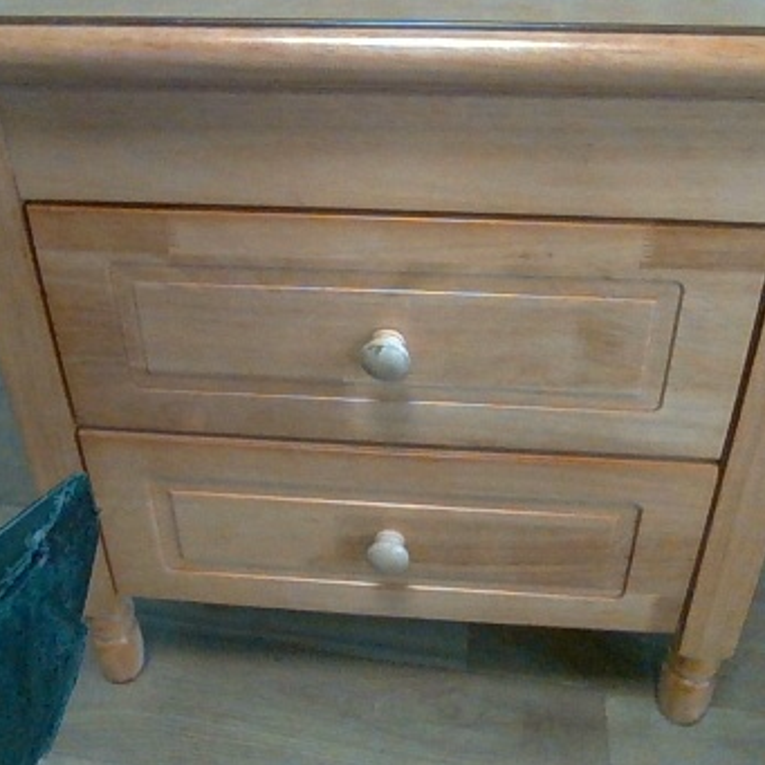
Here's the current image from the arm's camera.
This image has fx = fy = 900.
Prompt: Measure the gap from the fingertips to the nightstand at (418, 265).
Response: 349 mm.

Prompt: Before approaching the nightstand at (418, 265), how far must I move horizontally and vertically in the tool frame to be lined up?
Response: Right: 13 mm, down: 141 mm.

